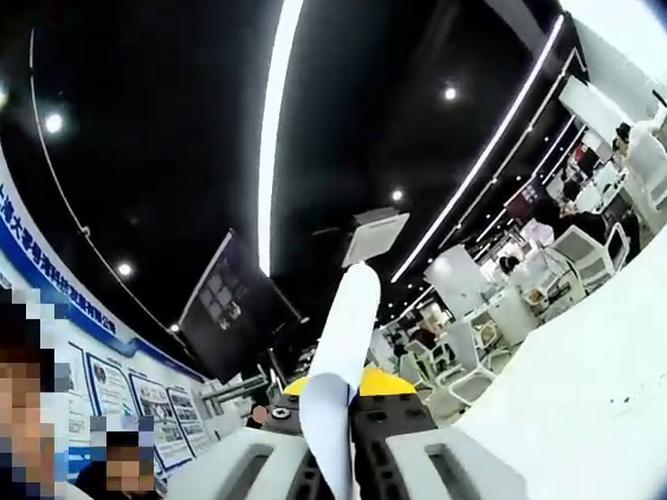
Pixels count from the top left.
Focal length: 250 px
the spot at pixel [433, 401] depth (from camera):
6 ft.
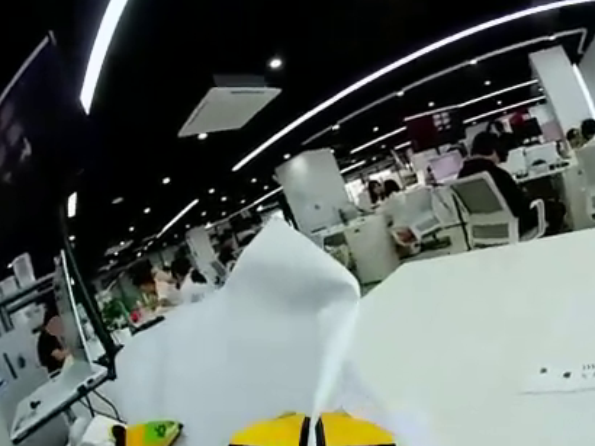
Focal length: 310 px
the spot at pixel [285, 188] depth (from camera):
19 ft.
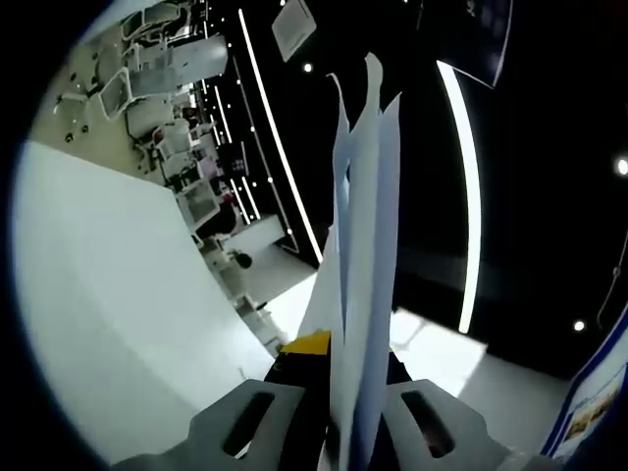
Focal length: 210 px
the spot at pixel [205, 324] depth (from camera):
1 ft.
